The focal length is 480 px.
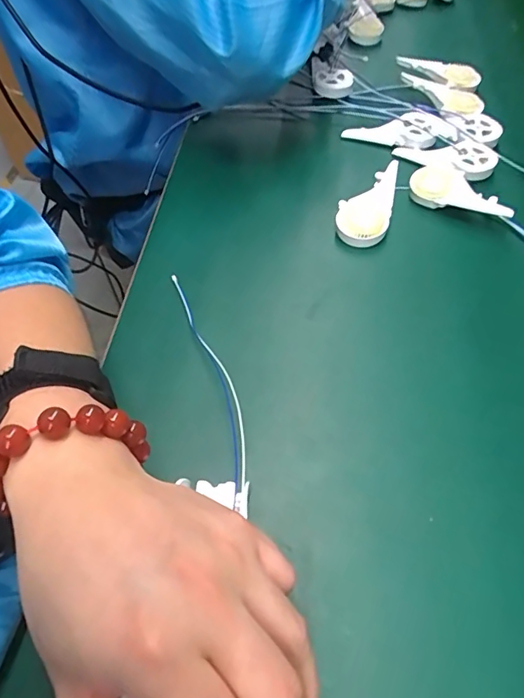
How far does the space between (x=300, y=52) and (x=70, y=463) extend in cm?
39.5

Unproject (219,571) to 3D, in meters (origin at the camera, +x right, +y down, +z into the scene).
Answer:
(-0.016, 0.085, 0.183)

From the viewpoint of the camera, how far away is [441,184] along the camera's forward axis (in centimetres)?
43.2

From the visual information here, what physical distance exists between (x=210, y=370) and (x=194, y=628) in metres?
0.203

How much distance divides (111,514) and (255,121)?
47.2 centimetres

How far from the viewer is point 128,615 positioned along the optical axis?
16.3cm

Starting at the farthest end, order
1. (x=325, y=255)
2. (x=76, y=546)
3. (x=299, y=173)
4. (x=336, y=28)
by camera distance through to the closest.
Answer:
(x=336, y=28) → (x=299, y=173) → (x=325, y=255) → (x=76, y=546)

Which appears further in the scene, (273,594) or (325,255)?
(325,255)

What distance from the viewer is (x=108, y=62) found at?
20.11 inches

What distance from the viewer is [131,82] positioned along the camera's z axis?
20.45 inches

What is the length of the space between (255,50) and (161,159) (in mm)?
227

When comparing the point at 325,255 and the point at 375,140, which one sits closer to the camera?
the point at 325,255

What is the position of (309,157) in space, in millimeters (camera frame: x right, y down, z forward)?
(48, -193, 480)

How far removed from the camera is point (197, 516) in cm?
20.4

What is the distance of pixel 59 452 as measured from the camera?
0.210 metres

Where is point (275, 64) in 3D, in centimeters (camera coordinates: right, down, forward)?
(1.2, -24.5, 41.0)

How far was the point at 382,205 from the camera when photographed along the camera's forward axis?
16.11 inches

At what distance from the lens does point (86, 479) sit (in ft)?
0.668

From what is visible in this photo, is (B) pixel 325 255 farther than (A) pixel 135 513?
Yes

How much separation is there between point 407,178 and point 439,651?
15.14 inches

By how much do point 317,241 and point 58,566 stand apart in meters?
0.328

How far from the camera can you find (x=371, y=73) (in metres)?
0.563

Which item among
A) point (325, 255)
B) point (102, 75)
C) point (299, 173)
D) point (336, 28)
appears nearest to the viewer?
point (325, 255)
